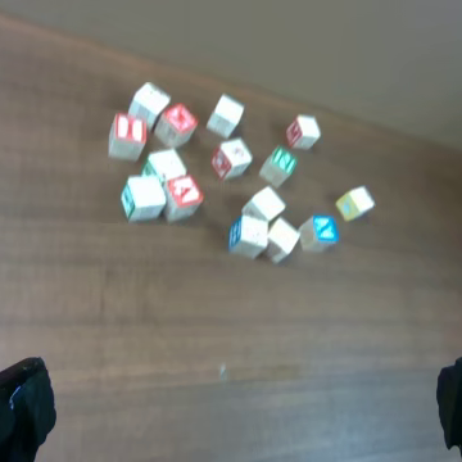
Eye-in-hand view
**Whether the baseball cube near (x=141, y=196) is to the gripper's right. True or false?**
false

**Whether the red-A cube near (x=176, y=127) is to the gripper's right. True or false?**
false

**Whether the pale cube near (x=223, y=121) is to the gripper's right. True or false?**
false

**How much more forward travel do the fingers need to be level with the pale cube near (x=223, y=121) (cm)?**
around 42.6 centimetres

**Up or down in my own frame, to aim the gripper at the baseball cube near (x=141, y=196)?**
down

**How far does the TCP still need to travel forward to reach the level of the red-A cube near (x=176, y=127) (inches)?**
around 14.8 inches

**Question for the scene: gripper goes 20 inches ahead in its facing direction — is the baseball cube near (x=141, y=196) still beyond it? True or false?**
false

